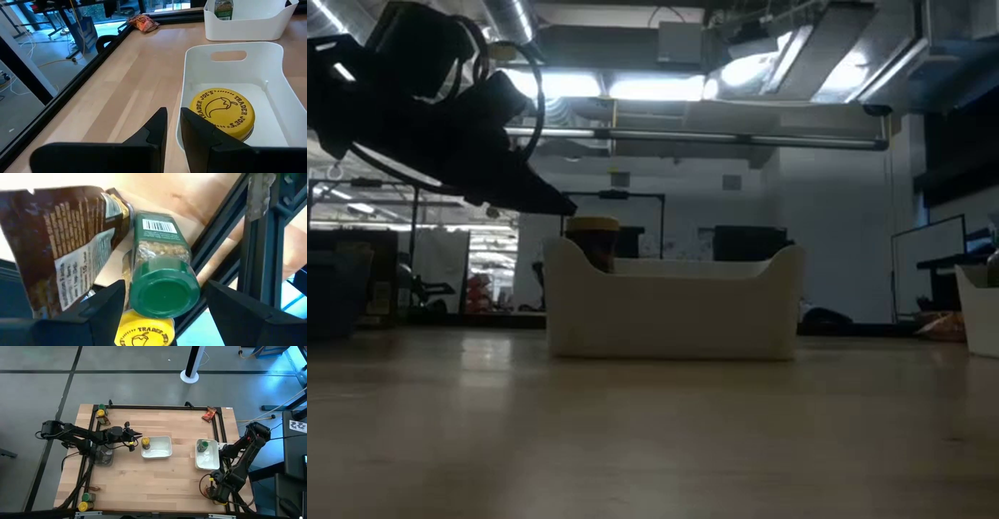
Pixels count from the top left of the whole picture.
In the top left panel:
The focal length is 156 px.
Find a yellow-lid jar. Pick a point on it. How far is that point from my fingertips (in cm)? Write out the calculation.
Where the fingertips would meet: at (169, 115), depth: about 11.0 cm
Yellow-lid jar: at (221, 111), depth: about 12.1 cm
Ahead = object depth - fingertip depth = 12.1 - 11.0 = 1.1 cm
Right of the fingertips: about 4.2 cm
Down from the fingertips: about -0.1 cm
Distance = sqrt(ahead^2 + right^2 + down^2) = sqrt(1.1^2 + 4.2^2 + (-0.1)^2) = 4.3 cm
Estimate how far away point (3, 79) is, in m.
2.27
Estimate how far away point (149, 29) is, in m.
0.57
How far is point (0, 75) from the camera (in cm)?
227.2
